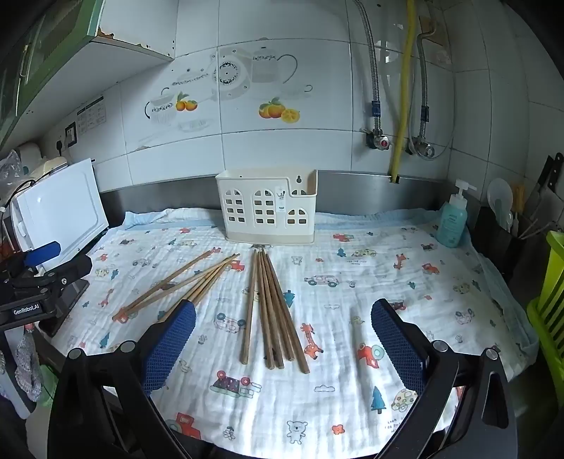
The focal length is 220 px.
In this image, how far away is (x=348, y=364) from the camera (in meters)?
0.22

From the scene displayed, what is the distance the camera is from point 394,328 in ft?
0.26

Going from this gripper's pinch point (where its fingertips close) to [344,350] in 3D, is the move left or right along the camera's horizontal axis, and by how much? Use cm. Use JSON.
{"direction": "right", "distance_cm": 7.8}

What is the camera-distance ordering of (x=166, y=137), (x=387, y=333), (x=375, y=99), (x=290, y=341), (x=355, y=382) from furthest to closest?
1. (x=166, y=137)
2. (x=375, y=99)
3. (x=290, y=341)
4. (x=355, y=382)
5. (x=387, y=333)

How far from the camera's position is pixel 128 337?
0.24m

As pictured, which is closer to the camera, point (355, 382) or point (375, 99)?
point (355, 382)

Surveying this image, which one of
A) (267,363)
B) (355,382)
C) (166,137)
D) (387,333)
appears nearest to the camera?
(387,333)

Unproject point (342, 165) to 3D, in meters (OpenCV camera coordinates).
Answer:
(0.159, -0.195, 0.526)

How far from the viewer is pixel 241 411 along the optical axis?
0.566 ft

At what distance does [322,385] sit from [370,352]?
0.07 meters

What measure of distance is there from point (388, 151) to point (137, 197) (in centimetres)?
75.0

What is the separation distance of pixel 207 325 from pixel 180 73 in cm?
59.5

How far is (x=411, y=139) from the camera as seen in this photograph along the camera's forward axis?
44.3 centimetres

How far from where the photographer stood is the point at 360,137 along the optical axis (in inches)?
19.02

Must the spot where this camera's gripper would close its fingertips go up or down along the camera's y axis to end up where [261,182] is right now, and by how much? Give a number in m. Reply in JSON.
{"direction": "up", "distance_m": 0.140}

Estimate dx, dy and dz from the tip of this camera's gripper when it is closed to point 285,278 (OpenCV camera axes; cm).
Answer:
(0.6, 2.6, 22.7)

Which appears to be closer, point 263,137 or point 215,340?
point 215,340

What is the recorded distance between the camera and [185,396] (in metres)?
0.18

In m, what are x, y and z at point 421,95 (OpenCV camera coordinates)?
(0.357, -0.368, 0.374)

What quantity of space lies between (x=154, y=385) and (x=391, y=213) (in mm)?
616

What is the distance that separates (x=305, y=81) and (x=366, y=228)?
39.1cm

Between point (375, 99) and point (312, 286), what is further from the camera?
point (375, 99)

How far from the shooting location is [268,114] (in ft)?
1.54

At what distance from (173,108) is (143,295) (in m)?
0.47

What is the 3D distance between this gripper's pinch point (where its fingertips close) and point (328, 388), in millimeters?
149

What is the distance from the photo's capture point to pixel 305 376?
0.21 m

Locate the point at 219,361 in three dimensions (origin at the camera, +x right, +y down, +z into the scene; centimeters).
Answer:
(-7.5, 14.7, 22.7)
